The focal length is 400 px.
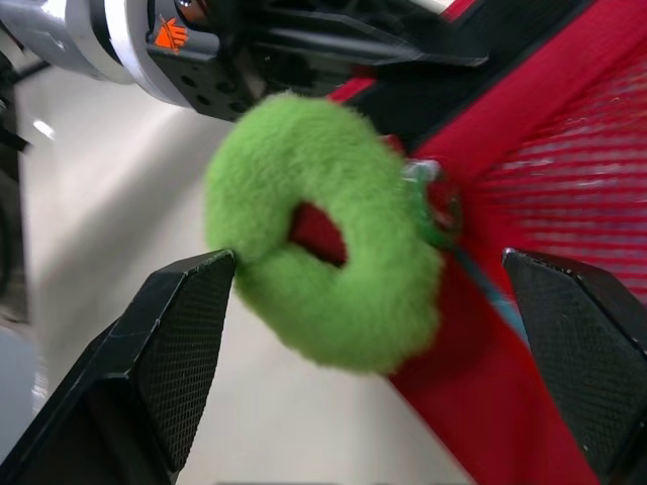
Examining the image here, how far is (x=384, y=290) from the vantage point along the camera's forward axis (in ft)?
0.314

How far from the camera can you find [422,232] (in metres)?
0.097

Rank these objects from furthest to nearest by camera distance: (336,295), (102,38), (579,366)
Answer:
(102,38), (336,295), (579,366)

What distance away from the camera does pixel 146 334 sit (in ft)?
0.200

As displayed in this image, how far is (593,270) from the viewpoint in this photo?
7.3 centimetres

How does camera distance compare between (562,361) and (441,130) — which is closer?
(562,361)

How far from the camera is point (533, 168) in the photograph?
113 mm

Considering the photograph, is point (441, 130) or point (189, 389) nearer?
point (189, 389)

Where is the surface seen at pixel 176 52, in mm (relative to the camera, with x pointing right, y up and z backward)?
(-50, 64, -131)

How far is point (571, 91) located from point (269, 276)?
0.099m

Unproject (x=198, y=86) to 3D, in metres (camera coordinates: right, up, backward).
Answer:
(-0.047, 0.057, -0.144)

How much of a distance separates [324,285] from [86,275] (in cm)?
18.7

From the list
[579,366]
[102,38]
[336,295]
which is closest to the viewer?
[579,366]

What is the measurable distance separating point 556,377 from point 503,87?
79 mm

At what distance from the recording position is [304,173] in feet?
0.326

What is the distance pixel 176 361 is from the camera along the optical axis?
2.63 inches

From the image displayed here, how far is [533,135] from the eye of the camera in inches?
4.42

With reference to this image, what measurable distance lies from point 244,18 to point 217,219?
0.069 meters

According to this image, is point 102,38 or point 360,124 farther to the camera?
point 102,38

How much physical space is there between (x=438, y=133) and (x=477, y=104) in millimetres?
14

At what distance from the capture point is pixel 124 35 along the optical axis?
0.135 meters

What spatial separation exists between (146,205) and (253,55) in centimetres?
14.5

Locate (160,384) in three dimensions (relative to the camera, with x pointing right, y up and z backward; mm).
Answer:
(-26, -23, -62)
